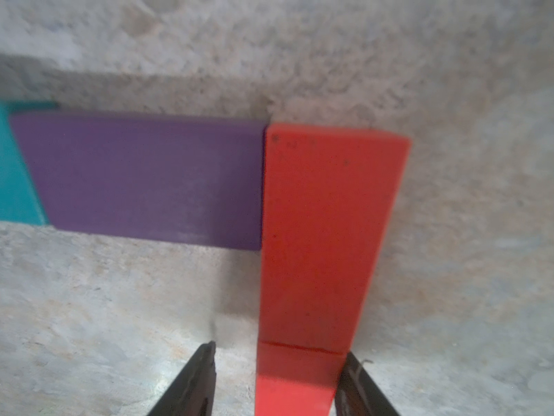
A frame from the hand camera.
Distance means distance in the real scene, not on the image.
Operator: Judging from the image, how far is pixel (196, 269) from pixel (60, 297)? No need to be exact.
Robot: approx. 7 centimeters
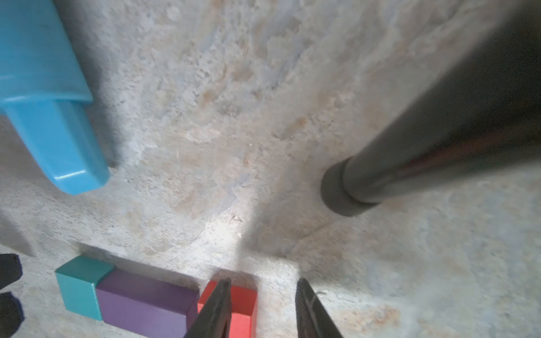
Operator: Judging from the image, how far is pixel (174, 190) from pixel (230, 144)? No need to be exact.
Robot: approx. 4 centimeters
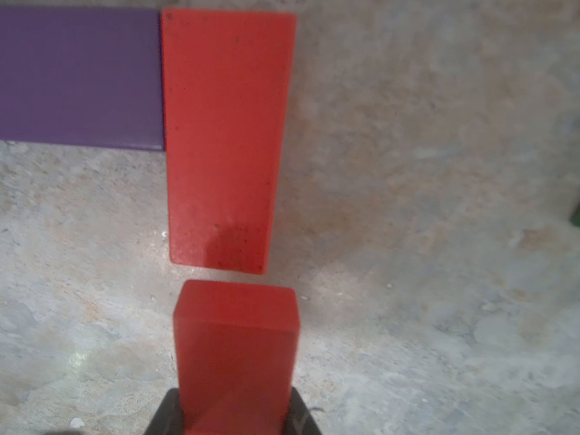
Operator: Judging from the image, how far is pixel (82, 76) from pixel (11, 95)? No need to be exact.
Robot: approx. 2 centimeters
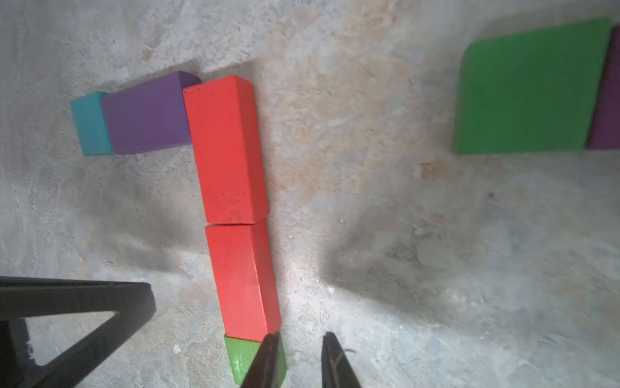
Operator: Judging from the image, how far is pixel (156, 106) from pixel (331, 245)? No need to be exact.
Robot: approx. 11 centimeters
